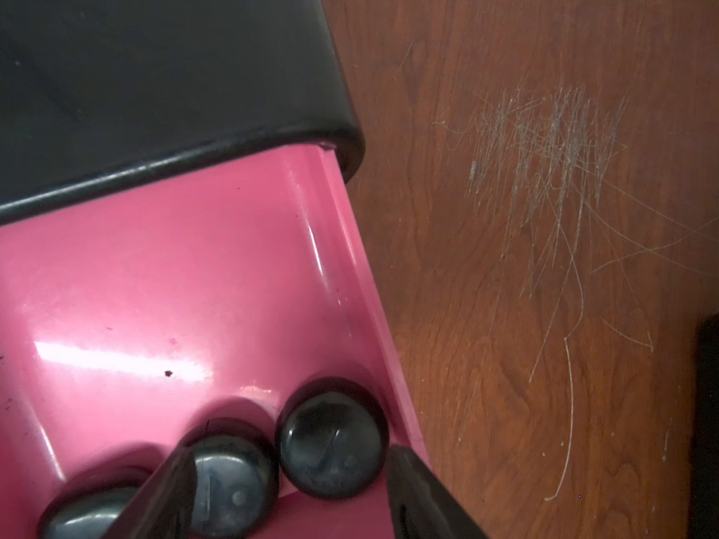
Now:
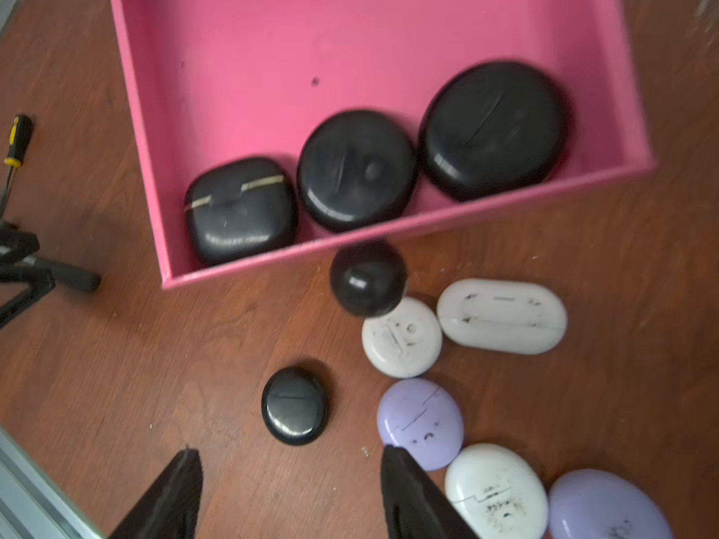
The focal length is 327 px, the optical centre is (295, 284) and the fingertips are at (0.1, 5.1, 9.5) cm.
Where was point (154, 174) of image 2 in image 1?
out of view
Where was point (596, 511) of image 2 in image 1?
out of view
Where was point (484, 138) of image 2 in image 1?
[328, 462]
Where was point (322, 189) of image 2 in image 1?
[194, 519]
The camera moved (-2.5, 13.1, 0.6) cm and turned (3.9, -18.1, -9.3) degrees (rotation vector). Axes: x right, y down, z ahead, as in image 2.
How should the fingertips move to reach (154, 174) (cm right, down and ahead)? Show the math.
In image 1: out of view, so can't triangulate
Depth by eye: about 14.5 cm
Right of the camera: about -6.2 cm
Down from the camera: about -4.5 cm
Offset = (right, down, depth) - fingertips = (-6.2, -4.5, 14.5) - (0.1, 5.1, 9.5) = (-6.3, -9.6, 5.0) cm
Between the fingers? no
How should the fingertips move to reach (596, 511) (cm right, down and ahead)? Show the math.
In image 1: out of view, so can't triangulate
Depth by eye: about 16.2 cm
Right of the camera: about 15.0 cm
Down from the camera: about 10.5 cm
Offset = (right, down, depth) - fingertips = (15.0, 10.5, 16.2) - (0.1, 5.1, 9.5) = (14.9, 5.4, 6.7) cm
Between the fingers? no
